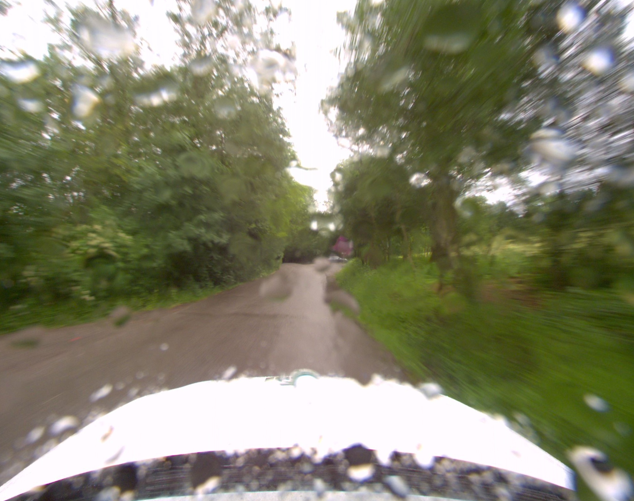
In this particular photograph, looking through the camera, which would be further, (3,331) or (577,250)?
(3,331)

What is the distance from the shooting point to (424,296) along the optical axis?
879 centimetres

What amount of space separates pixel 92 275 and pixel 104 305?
42.1 inches

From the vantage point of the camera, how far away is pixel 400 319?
320 inches

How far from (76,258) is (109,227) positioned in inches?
54.3

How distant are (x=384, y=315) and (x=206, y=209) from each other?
32.6ft

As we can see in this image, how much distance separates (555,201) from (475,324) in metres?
2.85

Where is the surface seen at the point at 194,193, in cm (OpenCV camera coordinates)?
(-563, -255, 1362)

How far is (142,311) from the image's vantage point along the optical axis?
403 inches

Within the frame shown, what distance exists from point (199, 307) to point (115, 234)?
3.77 m

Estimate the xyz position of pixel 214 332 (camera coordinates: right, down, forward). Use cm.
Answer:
(-234, 182, 671)

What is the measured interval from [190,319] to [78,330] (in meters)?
3.23

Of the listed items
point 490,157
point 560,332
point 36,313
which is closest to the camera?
point 560,332

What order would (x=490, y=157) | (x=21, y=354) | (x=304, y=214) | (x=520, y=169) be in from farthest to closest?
(x=304, y=214), (x=520, y=169), (x=21, y=354), (x=490, y=157)

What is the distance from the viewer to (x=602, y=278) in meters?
6.17

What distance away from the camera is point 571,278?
6.96 metres

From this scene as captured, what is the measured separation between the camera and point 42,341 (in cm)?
679

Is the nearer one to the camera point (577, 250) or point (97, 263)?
point (577, 250)

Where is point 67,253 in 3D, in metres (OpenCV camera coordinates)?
(-7.84, 0.09, 8.92)

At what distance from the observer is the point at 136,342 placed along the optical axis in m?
5.99

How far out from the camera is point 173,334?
21.5 feet

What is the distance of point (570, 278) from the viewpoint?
6722 millimetres
